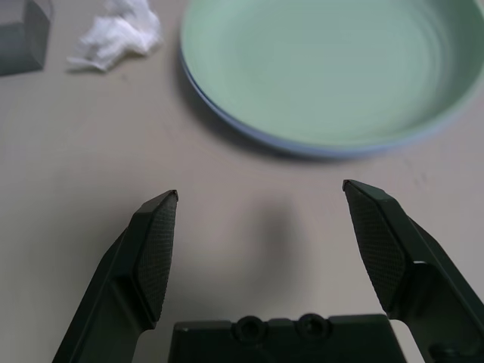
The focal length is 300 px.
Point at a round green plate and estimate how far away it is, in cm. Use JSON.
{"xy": [316, 77], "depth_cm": 21.4}
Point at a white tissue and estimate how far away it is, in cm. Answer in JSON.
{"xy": [130, 29], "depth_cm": 23.4}
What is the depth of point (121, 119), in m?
0.212
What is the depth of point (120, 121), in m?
0.212
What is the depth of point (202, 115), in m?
0.212
